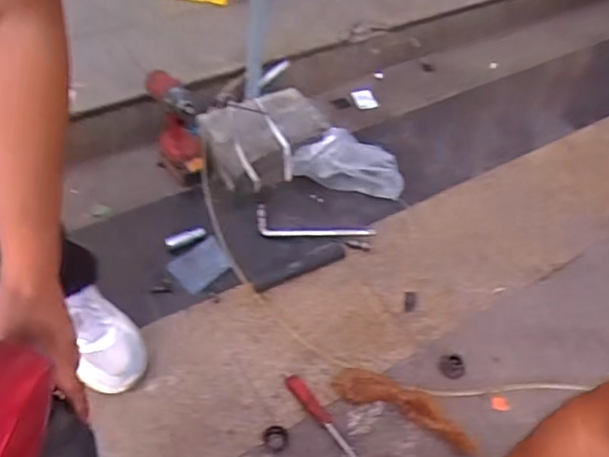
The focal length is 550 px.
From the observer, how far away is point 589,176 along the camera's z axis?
1.375m

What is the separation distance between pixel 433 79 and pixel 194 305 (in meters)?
1.082

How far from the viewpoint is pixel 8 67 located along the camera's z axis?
1.527ft

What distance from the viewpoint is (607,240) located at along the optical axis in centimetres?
122.7

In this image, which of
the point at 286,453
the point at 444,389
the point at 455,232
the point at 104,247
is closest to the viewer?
the point at 286,453

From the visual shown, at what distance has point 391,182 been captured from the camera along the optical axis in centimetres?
125.3

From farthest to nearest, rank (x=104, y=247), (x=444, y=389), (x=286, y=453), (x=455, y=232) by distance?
(x=455, y=232) > (x=104, y=247) > (x=444, y=389) > (x=286, y=453)

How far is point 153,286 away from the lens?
1.038m

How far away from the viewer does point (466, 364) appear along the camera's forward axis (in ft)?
3.273

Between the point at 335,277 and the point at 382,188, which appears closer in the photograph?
the point at 335,277

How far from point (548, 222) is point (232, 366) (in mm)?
792

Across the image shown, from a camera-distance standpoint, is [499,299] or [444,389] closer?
[444,389]

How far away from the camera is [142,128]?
4.030ft

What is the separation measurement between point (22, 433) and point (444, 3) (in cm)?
148.8

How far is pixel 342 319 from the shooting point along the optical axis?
1.027 metres

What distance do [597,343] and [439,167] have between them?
0.585 m

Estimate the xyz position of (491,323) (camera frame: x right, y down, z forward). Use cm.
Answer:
(35.2, 17.9, 103.4)

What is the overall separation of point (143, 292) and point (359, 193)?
51.7 cm

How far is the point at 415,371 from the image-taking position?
98.2 cm

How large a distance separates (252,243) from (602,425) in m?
0.791

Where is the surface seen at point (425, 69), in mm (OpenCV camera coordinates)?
(367, -483, 1671)

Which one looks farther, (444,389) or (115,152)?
(115,152)

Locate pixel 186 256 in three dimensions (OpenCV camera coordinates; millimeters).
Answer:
(-234, 55, 1094)
